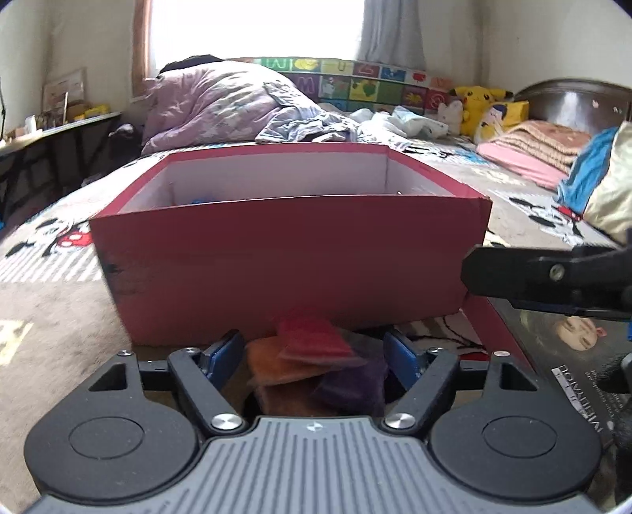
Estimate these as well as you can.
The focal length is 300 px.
(1) Distance of the red open box located at (284, 261) from the lens? In mm, please.
Solution: Approx. 176 millimetres
(2) How much more distant from the viewpoint is the point at (185, 256) than the point at (210, 367)? In mm, please.
Solution: Approx. 59 millimetres
(3) What's the distance from my viewpoint to the point at (172, 79)? In mm, please.
Solution: Approx. 989 millimetres
(4) Say the depth of the point at (411, 267). In mm, please.
Solution: Approx. 199 millimetres
(5) how far away is the point at (239, 82) from the camera in this shot
In mm, please.
Solution: Approx. 1042 millimetres
(6) How far into the scene is the point at (237, 235), counting from the camera? In mm, please.
Solution: Approx. 162 millimetres
(7) How far is the point at (250, 147) from where the picture was taken? In mm, please.
Solution: Approx. 321 millimetres
